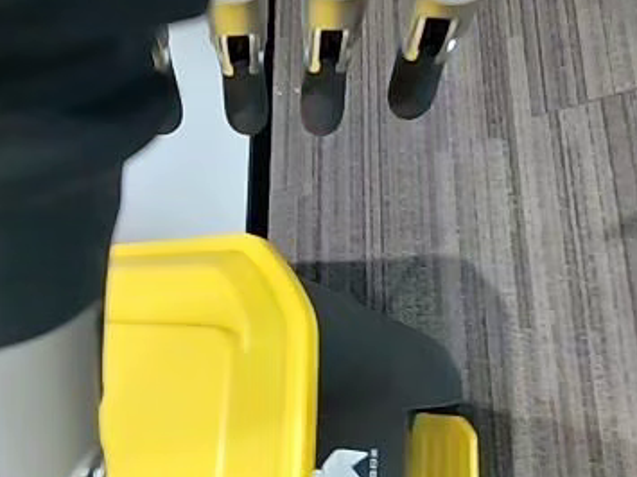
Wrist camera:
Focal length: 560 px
Seen from the camera, point (578,140) lies at a depth of 64.6 centimeters.
The estimated depth of point (634,151) from the camera is 62.3 centimeters.
Looking through the camera, point (619,242) is about 60.8 centimeters away.
The 3D distance between point (558,26) and point (458,17) comes to 61.2 centimeters.
